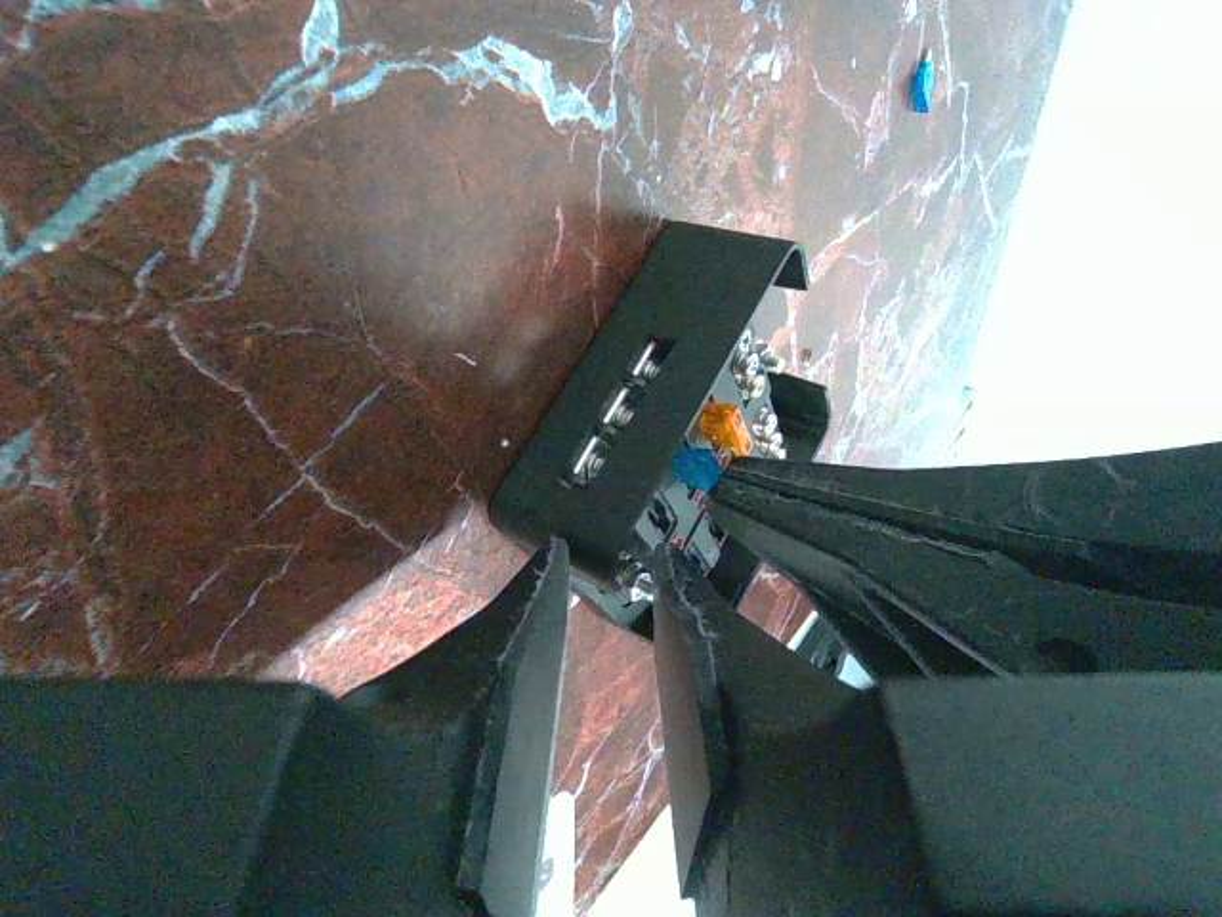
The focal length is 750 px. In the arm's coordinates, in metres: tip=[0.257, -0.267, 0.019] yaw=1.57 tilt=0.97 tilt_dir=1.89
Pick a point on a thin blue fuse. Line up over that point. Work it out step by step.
Thin blue fuse: at (923, 81)
Going straight down, the gripper lands at: (581, 550)
Gap right in the image ≈ 0.243 m
Gap up in the image ≈ 0.055 m
Image right, in the arm's axes = (cos(yaw), sin(yaw)) = (cos(1.57), sin(1.57)) = (0.001, 1.000)
Image up, in the arm's axes = (-sin(yaw), cos(yaw)) = (-1.000, 0.001)
Move = gap right · image right + gap up · image up = 0.243 · (0.001, 1.000) + 0.055 · (-1.000, 0.001) = (-0.055, 0.243) m
Goal = tip + move = (0.257, -0.267) + (-0.055, 0.243) = (0.202, -0.024) m
Distance to move = √((-0.055)² + 0.243²) = 0.249 m
Already lined up (within 0.02 m)? 0.249 ≥ 0.02, so no
